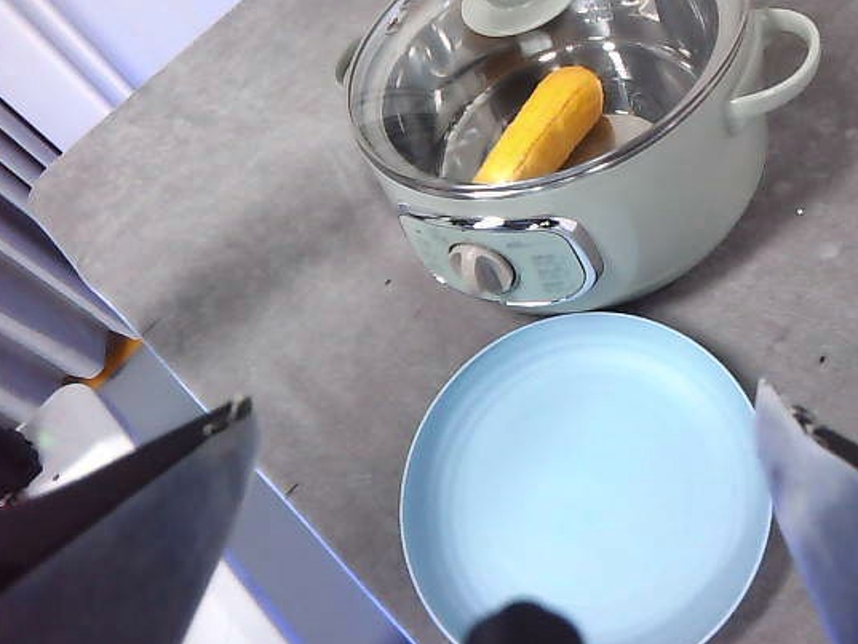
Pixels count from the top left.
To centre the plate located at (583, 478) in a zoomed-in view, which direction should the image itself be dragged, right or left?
left

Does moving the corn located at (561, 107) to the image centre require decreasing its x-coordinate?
yes

